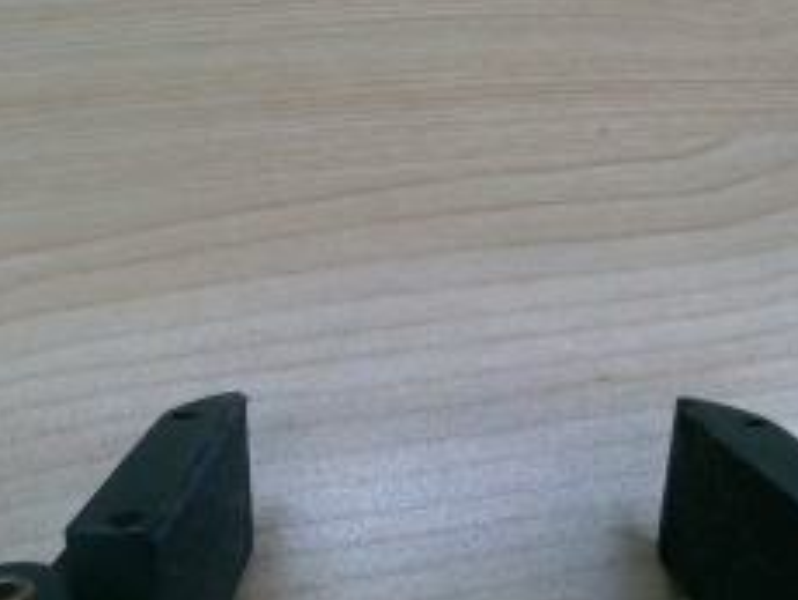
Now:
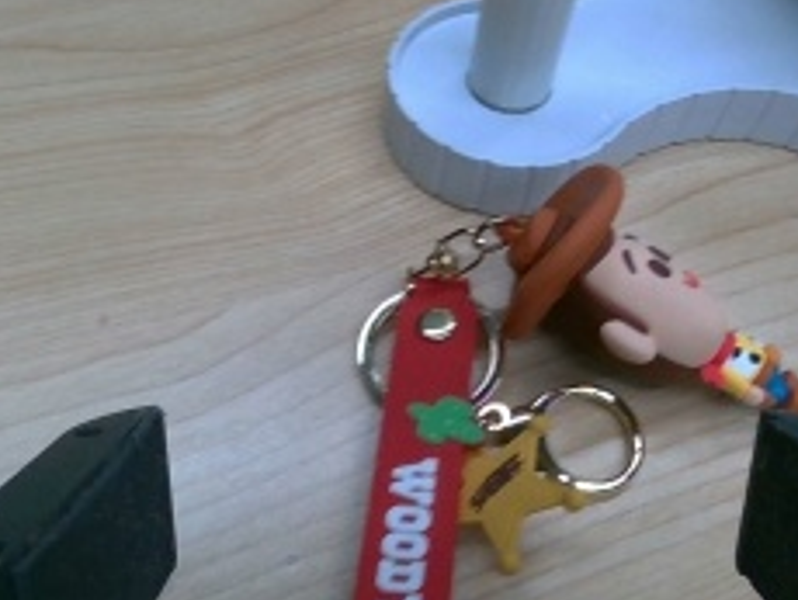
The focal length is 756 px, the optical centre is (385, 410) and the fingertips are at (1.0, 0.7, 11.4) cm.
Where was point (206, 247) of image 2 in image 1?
[703, 85]
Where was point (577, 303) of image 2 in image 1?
out of view
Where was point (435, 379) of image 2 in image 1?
out of view
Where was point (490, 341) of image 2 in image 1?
out of view
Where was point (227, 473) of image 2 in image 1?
[753, 283]
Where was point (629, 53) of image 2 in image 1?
out of view
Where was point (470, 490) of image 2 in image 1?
out of view
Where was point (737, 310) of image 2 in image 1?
out of view
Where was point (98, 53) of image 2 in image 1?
out of view
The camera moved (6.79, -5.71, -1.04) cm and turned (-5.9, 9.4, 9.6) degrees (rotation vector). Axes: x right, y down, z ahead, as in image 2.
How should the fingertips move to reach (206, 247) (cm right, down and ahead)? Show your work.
Same point in image 1: (703, 85)
Lens distortion: small
With the camera's turn undone = (703, 85) rotated by (5.9, -9.4, -9.6) degrees = (514, -32)
Shift in x = 514 − 206 = 308 px
Pixels from centre = 514 − 385 = 129 px
Depth = (focal length × move right − pixels from centre × move ahead) ÷ shift = (756 × 6.79 − 129 × (-1.04)) ÷ 308 = (5133.24 − (-134.16)) ÷ 308 = 5267.4 ÷ 308 = 17.1 cm
Right of the camera = (x − centre x) × depth ÷ focal length = (206 − 385) × 17.1 ÷ 756 = -4.0 cm
Down from the camera = (y − centre y) × depth ÷ focal length = (247 − 410) × 17.1 ÷ 756 = -3.7 cm
From the fingertips = (right, down, depth) − fingertips = (-4.0, -3.7, 17.1) − (1.0, 0.7, 11.4) = (-5.0, -4.4, 5.7) cm
Between the fingers? no
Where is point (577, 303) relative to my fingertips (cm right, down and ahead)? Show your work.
Same point in image 1: out of view, so can't triangulate
Depth ≈ 14.7 cm
Right of the camera = (x − centre x) × depth ÷ focal length = (577 − 385) × 14.7 ÷ 756 = 3.7 cm
Down from the camera = (y − centre y) × depth ÷ focal length = (303 − 410) × 14.7 ÷ 756 = -2.1 cm
From the fingertips = (right, down, depth) − fingertips = (3.7, -2.1, 14.7) − (1.0, 0.7, 11.4) = (2.7, -2.8, 3.3) cm
Between the fingers? no
